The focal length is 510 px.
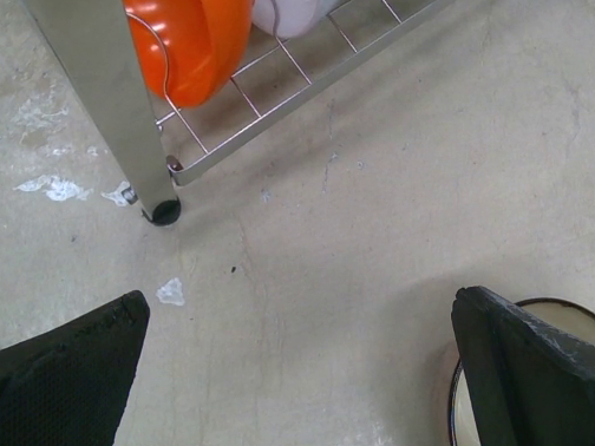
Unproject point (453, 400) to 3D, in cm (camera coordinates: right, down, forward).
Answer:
(8.7, 9.8, 27.5)

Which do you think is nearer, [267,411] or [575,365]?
[575,365]

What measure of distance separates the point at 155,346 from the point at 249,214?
99 millimetres

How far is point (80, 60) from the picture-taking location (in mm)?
128

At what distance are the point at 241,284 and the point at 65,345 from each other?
0.724 ft

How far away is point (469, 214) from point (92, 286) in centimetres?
25.5

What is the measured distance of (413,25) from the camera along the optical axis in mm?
369

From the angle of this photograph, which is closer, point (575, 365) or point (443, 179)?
point (575, 365)

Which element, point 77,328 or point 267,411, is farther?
point 267,411

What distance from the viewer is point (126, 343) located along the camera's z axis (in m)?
0.14

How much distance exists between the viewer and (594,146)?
0.39 meters

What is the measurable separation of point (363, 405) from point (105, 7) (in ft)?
0.92

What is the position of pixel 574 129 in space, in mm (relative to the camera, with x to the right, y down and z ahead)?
(221, -75, 386)

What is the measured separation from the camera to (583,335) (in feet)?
0.94

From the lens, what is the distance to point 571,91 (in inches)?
15.44

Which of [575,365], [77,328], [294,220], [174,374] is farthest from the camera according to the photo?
[294,220]

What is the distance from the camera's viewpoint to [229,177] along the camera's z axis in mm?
336

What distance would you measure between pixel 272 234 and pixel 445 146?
14.4 centimetres

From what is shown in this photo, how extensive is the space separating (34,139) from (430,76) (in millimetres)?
272

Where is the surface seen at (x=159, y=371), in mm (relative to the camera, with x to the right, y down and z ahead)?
(-81, 88, 311)

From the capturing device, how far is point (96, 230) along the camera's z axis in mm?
318

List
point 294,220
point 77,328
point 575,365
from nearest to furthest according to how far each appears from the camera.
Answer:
point 575,365
point 77,328
point 294,220

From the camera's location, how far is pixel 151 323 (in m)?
0.31
